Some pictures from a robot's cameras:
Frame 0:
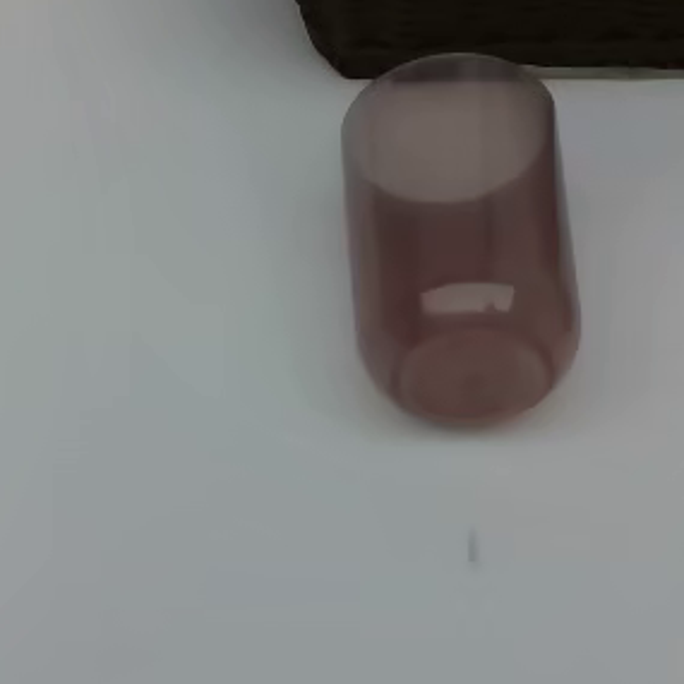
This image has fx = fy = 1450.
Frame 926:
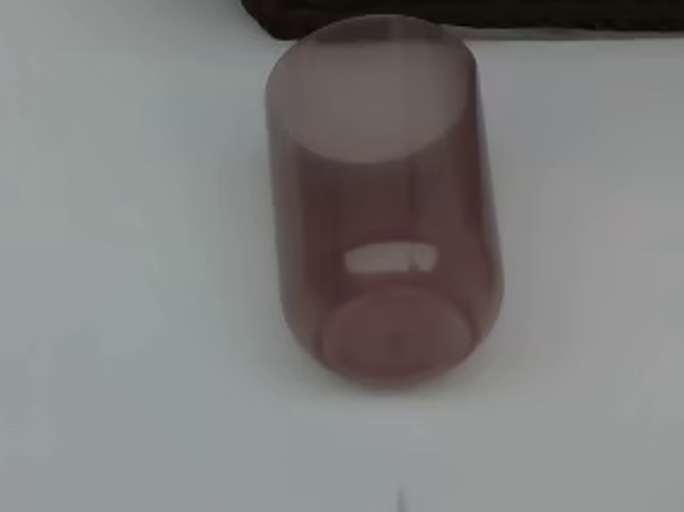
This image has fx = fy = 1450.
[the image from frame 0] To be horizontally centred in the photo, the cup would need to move left.
